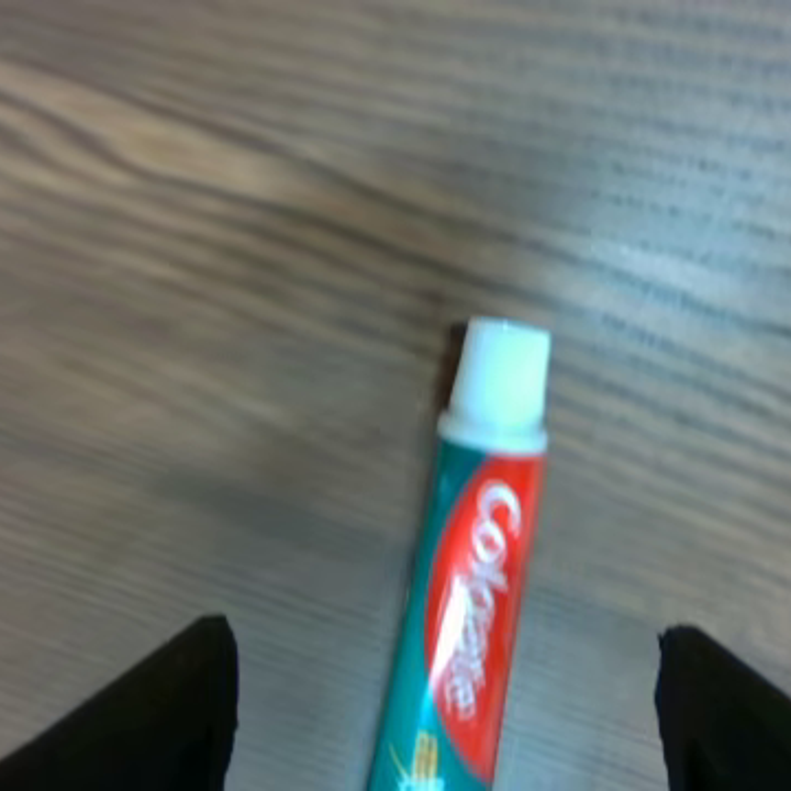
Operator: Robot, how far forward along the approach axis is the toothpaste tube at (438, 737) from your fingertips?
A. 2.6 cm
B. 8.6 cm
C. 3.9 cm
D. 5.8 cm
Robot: A
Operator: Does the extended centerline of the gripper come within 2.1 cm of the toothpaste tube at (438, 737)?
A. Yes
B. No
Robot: B
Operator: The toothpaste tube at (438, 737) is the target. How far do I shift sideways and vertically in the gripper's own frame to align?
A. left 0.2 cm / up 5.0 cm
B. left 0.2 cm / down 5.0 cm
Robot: B
